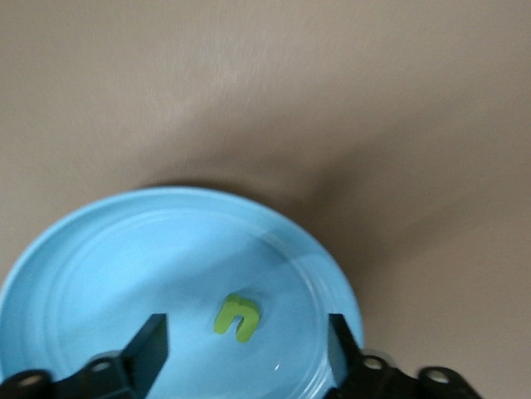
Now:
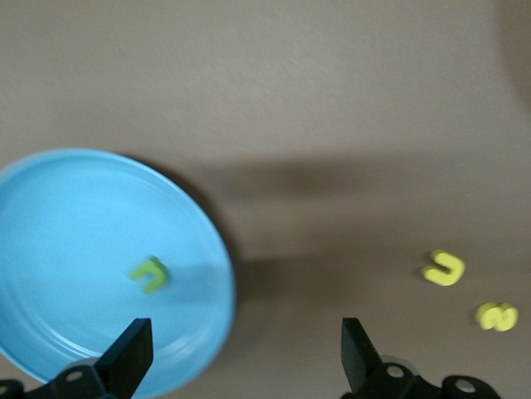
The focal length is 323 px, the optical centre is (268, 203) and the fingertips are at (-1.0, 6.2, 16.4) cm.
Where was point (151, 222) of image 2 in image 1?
[210, 255]
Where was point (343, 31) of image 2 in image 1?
out of view
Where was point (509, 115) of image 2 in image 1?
out of view
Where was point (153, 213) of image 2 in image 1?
[208, 242]
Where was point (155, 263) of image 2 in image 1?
[237, 301]
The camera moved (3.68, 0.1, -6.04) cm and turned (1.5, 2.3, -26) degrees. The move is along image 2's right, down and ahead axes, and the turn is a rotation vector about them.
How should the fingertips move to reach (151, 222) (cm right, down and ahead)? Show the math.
In image 1: (210, 255)
Lens distortion: small
Without the rotation = (210, 255) rotated by (-1.5, -2.3, 26) degrees = (178, 230)
Shift in x = 178 − 151 = 27 px
Pixels from centre = 178 − 268 = -90 px
Depth = (focal length × move right − pixels from centre × move ahead) / shift = (323 × 3.68 − (-90) × (-6.04)) / 27 = (1188.64 − 543.6) / 27 = 645.04 / 27 = 23.9 cm
Right of the camera = (x − centre x) × depth / focal length = (151 − 268) × 23.9 / 323 = -8.7 cm
Down from the camera = (y − centre y) × depth / focal length = (222 − 203) × 23.9 / 323 = 1.4 cm
Offset = (right, down, depth) − fingertips = (-8.7, 1.4, 23.9) − (-1.0, 6.2, 16.4) = (-7.7, -4.8, 7.5) cm
Between the fingers? no
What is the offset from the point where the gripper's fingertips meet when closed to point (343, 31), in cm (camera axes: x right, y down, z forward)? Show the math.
In image 1: out of view, so can't triangulate
Depth by eye ≈ 21.3 cm
Right of the camera ≈ 5.1 cm
Down from the camera ≈ -11.5 cm
Offset = (right, down, depth) − fingertips = (5.1, -11.5, 21.3) − (-1.0, 6.2, 16.4) = (6.1, -17.7, 4.9) cm
Between the fingers? no
